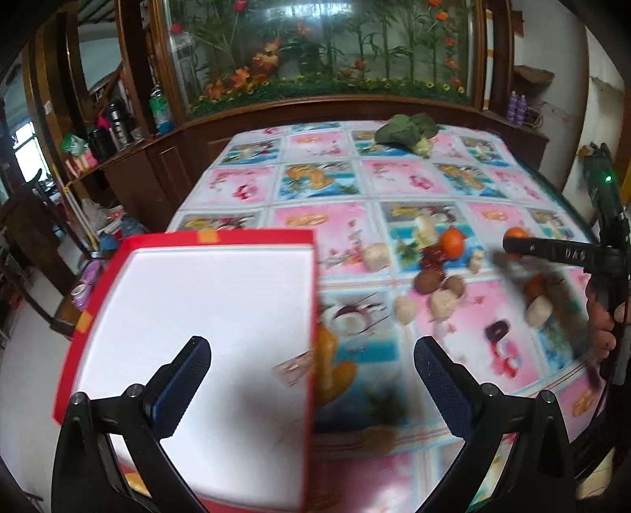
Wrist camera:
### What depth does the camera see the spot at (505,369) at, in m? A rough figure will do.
0.16

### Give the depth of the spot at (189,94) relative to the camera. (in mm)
1015

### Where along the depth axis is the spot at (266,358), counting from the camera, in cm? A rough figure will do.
19

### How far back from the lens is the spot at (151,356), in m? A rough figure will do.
0.18

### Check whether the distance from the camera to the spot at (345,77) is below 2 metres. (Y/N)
Y

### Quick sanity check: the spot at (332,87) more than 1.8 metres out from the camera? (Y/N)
N

